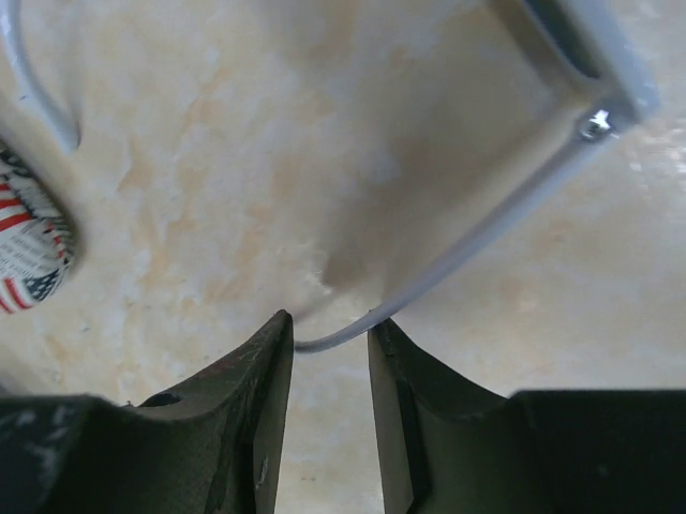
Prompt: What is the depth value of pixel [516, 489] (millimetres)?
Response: 39 mm

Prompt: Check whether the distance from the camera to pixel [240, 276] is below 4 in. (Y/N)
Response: N

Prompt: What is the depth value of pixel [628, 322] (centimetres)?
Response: 12.9 cm

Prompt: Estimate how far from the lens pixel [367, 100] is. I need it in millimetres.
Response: 128 mm

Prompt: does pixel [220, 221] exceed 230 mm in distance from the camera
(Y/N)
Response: N

